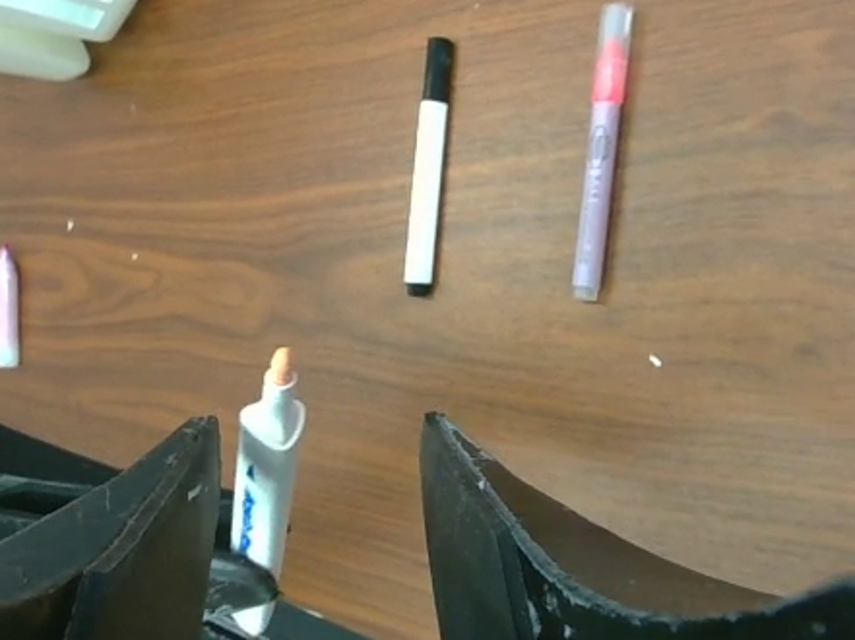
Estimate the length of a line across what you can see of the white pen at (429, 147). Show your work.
Physical size ≈ 12.3 cm
Edge pixels: (416, 296), (440, 37)
Size in pixels = √((440 - 416)² + (296 - 37)²) = 260 px
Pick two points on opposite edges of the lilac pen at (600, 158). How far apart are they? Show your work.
Physical size ≈ 12.0 cm
Edge pixels: (585, 301), (618, 4)
Size in pixels = √((618 - 585)² + (301 - 4)²) = 299 px
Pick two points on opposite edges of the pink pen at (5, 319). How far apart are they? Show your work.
Physical size ≈ 10.0 cm
Edge pixels: (5, 247), (5, 367)
Size in pixels = 367 - 247 = 120 px
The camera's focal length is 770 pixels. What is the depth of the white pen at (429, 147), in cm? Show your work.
Distance = focal length × physical size / size in pixels = 770 × 12.3 / 260 = 36.4 cm
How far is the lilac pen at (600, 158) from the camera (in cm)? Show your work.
Distance = focal length × physical size / size in pixels = 770 × 12.0 / 299 = 30.9 cm
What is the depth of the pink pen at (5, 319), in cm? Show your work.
Distance = focal length × physical size / size in pixels = 770 × 10.0 / 120 = 64.2 cm
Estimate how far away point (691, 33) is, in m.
0.293
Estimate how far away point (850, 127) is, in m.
0.260
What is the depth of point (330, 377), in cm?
41.4
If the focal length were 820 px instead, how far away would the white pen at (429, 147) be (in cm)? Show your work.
Distance = focal length × physical size / size in pixels = 820 × 12.3 / 260 = 38.8 cm
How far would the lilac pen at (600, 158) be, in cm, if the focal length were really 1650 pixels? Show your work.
Distance = focal length × physical size / size in pixels = 1650 × 12.0 / 299 = 66.2 cm
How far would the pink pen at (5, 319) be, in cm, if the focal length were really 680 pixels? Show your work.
Distance = focal length × physical size / size in pixels = 680 × 10.0 / 120 = 56.7 cm
